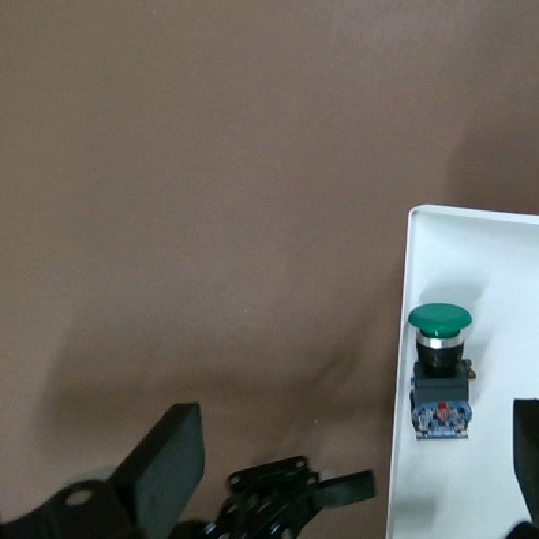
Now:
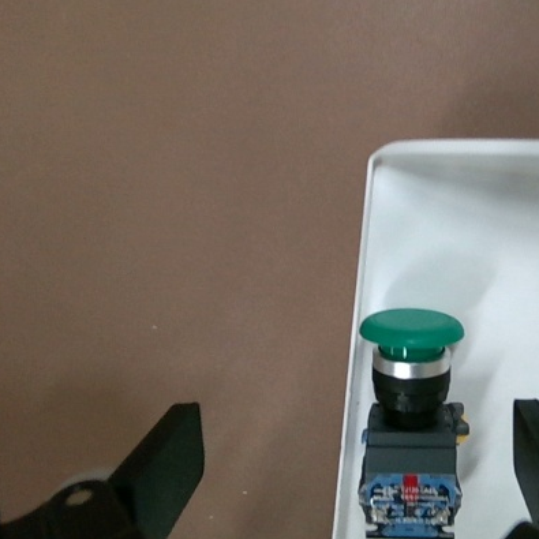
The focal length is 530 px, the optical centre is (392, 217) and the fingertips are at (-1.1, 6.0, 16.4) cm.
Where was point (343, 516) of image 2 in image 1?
[398, 425]
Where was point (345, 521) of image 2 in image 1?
[400, 428]
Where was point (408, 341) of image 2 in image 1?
[439, 327]
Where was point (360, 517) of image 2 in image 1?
[411, 427]
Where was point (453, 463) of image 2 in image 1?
[467, 394]
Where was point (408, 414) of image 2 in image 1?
[440, 368]
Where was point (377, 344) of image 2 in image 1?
[419, 328]
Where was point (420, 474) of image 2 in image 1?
[448, 401]
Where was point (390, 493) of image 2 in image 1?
[430, 413]
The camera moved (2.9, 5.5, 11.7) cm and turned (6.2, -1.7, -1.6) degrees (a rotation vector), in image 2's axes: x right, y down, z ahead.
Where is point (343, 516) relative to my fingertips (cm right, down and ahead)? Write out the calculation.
Same point in image 1: (398, 425)
Lens distortion: small
Without the rotation = (398, 425) rotated by (-6.2, 1.7, 1.6) degrees = (408, 495)
Shift in x = 408 - 343 = 65 px
Pixels from centre = 408 - 392 = 16 px
Depth = (focal length * move right - pixels from centre * move ahead) / shift = (530 * 2.9 - 16 * 11.7) / 65 = (1537 - 187.2) / 65 = 1349.8 / 65 = 20.8 cm
Right of the camera ≈ -1.9 cm
Down from the camera ≈ 11.9 cm
Offset = (right, down, depth) - fingertips = (-1.9, 11.9, 20.8) - (-1.1, 6.0, 16.4) = (-0.8, 5.9, 4.4) cm
Between the fingers? no
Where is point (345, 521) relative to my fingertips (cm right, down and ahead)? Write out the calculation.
Same point in image 1: (400, 428)
Lens distortion: small
Without the rotation = (400, 428) rotated by (-6.2, 1.7, 1.6) degrees = (410, 498)
Shift in x = 410 - 345 = 65 px
Pixels from centre = 410 - 392 = 18 px
Depth = (focal length * move right - pixels from centre * move ahead) / shift = (530 * 2.9 - 18 * 11.7) / 65 = (1537 - 210.6) / 65 = 1326.4 / 65 = 20.4 cm
Right of the camera = (x - centre x) * depth / focal length = (345 - 392) * 20.4 / 530 = -1.8 cm
Down from the camera = (y - centre y) * depth / focal length = (521 - 217) * 20.4 / 530 = 11.7 cm
Offset = (right, down, depth) - fingertips = (-1.8, 11.7, 20.4) - (-1.1, 6.0, 16.4) = (-0.7, 5.7, 4.0) cm
Between the fingers? no
